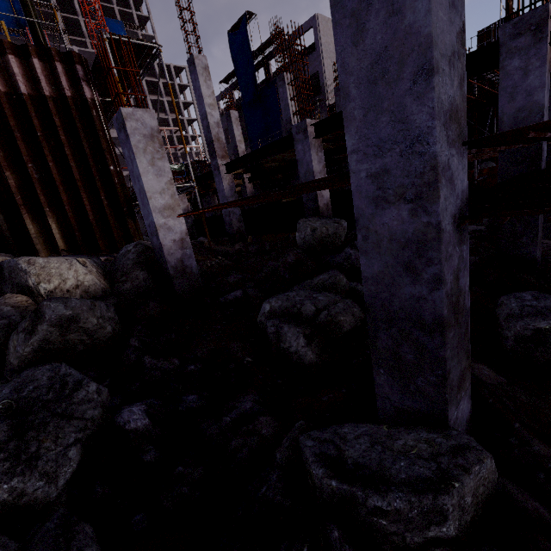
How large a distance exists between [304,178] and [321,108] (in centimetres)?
2658

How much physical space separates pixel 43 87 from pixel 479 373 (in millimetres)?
11749

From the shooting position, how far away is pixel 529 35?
446 cm

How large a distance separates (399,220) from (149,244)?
20.0 feet

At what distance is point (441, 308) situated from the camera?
191cm

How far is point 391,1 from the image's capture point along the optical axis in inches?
62.1

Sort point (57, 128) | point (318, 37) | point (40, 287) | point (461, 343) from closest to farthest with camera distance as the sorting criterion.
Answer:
point (461, 343)
point (40, 287)
point (57, 128)
point (318, 37)

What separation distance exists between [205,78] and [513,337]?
12930 mm

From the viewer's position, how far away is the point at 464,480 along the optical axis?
1549 millimetres

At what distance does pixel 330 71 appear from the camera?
95.7ft

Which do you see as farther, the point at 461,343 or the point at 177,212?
the point at 177,212

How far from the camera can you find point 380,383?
251 centimetres

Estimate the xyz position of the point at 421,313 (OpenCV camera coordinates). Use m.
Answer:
(1.07, 0.28, 2.02)

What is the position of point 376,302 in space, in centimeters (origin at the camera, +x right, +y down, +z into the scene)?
(83, 22, 227)

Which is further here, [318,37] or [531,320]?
[318,37]

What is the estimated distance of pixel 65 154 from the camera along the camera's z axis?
807cm

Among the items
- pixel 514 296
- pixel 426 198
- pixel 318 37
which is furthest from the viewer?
pixel 318 37

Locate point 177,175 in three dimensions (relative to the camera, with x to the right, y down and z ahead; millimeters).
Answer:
(-12359, -12685, 34844)

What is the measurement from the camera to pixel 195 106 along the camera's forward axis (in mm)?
71688

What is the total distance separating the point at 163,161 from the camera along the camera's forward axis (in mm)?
5402

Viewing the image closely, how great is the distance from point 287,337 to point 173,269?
3101 millimetres

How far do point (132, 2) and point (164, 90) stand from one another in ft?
60.3
